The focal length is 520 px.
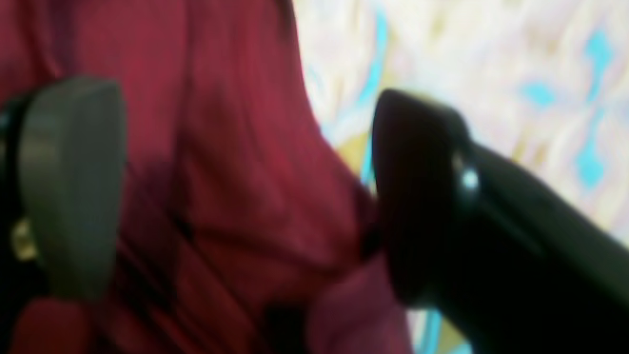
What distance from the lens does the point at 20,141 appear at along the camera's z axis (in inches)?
2.92

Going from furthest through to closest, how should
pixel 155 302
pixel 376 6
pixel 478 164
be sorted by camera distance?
pixel 376 6
pixel 155 302
pixel 478 164

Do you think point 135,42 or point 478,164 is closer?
point 478,164

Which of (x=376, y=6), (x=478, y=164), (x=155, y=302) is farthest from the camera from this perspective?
(x=376, y=6)

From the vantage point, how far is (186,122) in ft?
0.59

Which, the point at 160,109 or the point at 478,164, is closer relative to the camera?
the point at 478,164

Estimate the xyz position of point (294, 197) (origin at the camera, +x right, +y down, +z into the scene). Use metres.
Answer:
(-0.008, 0.007, 0.183)

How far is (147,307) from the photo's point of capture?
170 millimetres

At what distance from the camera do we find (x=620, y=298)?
6.2 cm

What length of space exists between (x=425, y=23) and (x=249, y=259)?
11.0 centimetres

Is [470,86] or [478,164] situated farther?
[470,86]

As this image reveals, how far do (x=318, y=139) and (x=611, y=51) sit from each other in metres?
0.12

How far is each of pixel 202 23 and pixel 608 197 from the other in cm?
15.9

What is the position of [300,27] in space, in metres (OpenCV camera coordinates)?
(-0.006, -0.056, 0.194)

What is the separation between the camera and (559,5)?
0.21 meters

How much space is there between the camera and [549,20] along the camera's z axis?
0.21m

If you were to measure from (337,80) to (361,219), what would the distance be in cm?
5.1

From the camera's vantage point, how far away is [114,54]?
0.18 m

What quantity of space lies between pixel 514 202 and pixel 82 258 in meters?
0.07

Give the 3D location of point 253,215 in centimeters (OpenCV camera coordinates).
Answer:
(-2.2, 1.3, 17.9)

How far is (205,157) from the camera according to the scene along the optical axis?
0.18 meters

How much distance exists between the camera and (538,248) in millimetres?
72

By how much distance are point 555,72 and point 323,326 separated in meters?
0.13
